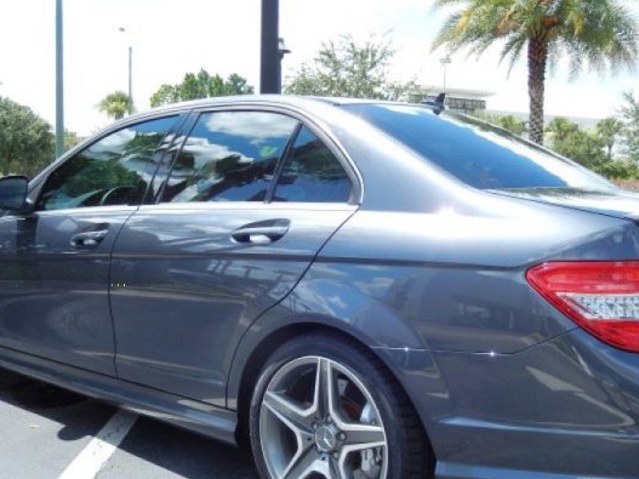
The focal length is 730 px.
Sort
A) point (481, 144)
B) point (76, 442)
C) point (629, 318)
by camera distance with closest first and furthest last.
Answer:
point (629, 318)
point (481, 144)
point (76, 442)

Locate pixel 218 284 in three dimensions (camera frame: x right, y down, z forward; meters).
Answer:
(-0.40, 0.18, 2.94)

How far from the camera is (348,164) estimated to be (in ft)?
9.19

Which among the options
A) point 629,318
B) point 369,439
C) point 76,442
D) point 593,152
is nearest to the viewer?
point 629,318

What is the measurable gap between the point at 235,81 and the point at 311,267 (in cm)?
6222

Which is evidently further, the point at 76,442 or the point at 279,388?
the point at 76,442

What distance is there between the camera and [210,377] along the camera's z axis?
3.00 m

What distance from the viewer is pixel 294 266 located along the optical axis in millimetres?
2700

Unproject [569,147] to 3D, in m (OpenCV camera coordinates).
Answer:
(15.58, -5.75, 44.78)

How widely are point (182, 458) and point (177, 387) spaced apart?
0.57 metres

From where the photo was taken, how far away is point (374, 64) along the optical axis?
18019 millimetres

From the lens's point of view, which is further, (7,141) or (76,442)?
(7,141)

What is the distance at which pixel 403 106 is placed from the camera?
3.42 m

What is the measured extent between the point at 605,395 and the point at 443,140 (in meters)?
1.29

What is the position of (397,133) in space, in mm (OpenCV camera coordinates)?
(308, -418, 2876)

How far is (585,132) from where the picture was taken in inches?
2008

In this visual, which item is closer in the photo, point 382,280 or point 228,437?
point 382,280

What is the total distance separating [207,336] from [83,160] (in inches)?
61.1

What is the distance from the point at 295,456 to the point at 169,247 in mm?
1029

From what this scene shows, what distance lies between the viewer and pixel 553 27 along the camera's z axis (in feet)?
55.3

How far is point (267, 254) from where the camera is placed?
9.17 ft

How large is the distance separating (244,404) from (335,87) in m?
15.6

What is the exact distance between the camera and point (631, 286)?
2.14 metres
